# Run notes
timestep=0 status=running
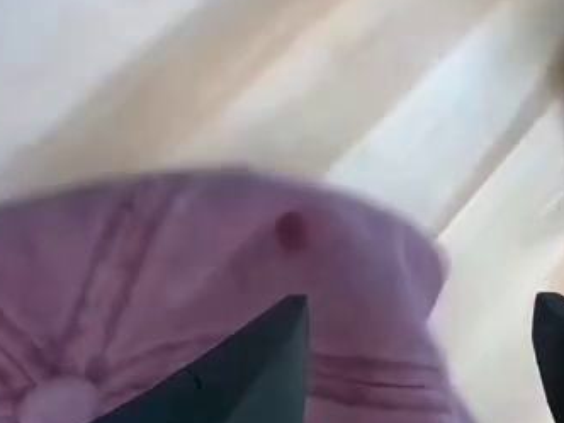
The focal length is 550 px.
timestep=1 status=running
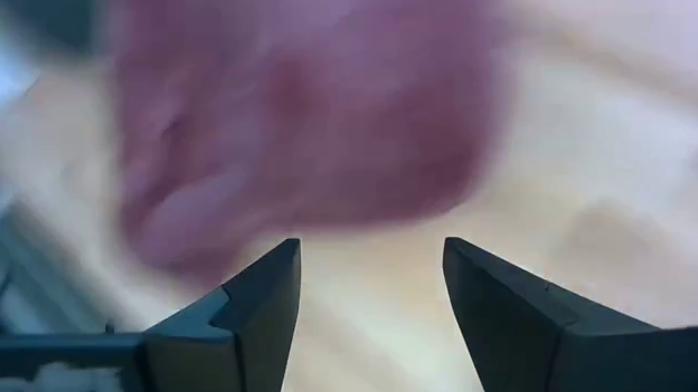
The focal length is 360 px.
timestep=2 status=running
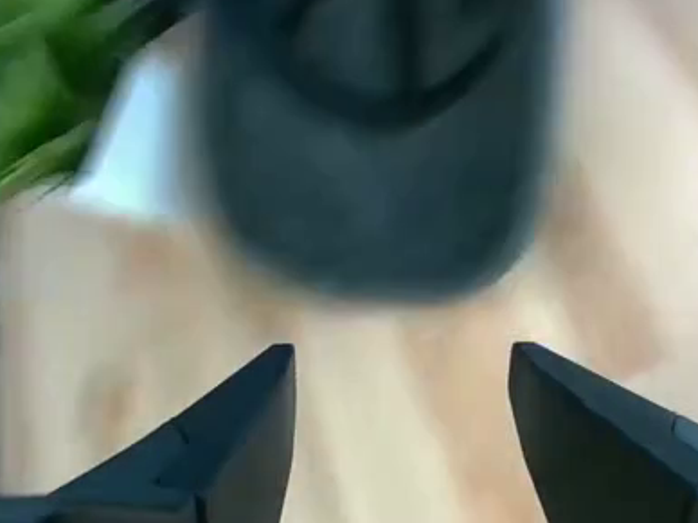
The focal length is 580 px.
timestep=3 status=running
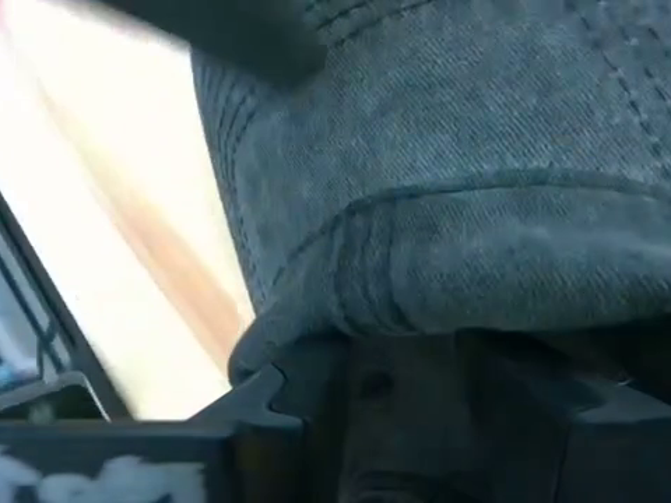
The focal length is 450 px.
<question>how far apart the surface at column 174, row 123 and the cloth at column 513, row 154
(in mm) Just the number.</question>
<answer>152</answer>
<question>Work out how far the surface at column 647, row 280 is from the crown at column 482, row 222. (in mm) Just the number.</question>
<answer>26</answer>
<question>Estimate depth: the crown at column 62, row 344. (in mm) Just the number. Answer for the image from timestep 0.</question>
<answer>184</answer>
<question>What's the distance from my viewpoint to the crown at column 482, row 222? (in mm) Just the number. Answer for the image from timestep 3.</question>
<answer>75</answer>
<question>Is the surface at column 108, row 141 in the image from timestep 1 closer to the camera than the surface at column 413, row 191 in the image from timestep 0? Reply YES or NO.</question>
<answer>NO</answer>
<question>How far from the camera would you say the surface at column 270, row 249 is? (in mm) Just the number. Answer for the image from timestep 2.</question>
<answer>260</answer>
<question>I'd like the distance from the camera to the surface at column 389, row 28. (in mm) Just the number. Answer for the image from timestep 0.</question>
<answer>217</answer>
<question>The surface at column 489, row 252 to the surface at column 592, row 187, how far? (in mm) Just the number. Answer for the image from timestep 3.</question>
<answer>22</answer>
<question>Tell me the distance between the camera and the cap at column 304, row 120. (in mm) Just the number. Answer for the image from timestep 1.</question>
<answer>209</answer>
